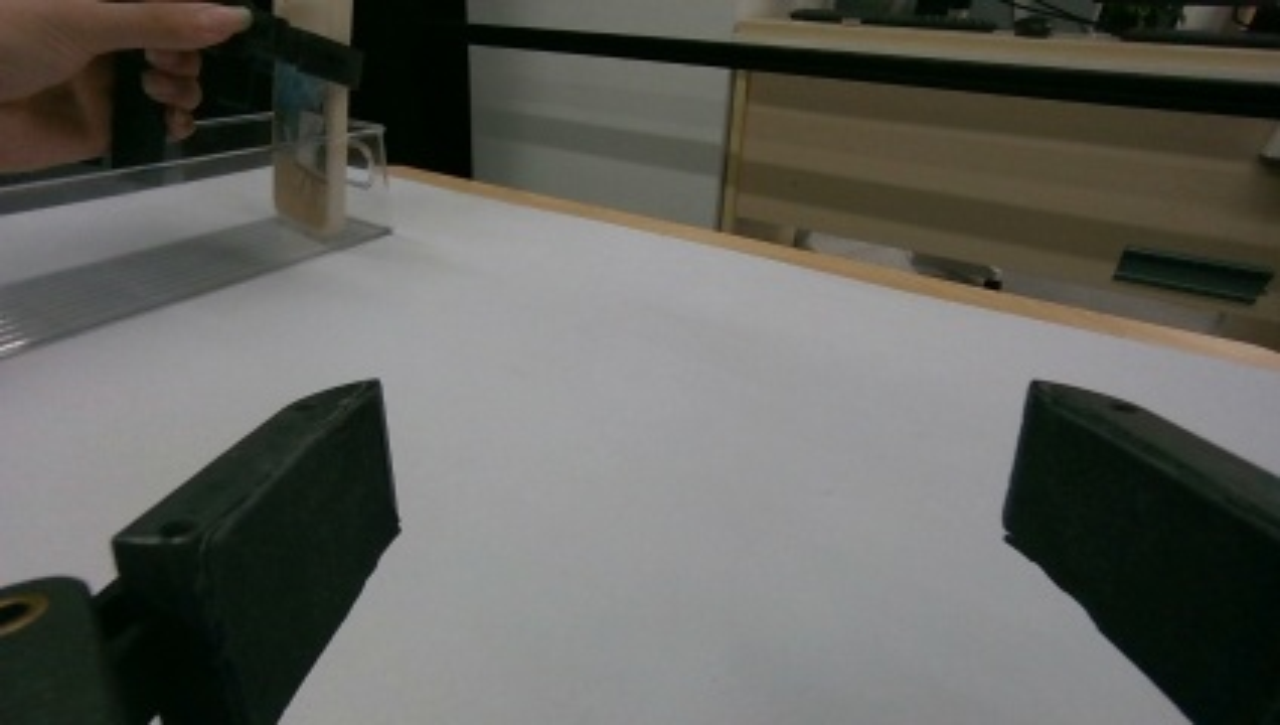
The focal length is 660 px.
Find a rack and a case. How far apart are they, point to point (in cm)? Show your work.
Rack: pixel (164, 273), depth ≈ 35.6 cm
Case: pixel (315, 149), depth ≈ 40.8 cm
Offset across the image ≈ 10.2 cm
Depth offset = 40.8 − 35.6 = 5.2 cm
Total distance = √(offset across the image² + depth offset²) = √(10.2² + 5.2²) = 11.4 cm
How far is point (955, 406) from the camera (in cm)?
29.9
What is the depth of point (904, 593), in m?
0.202
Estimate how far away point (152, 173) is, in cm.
33.7
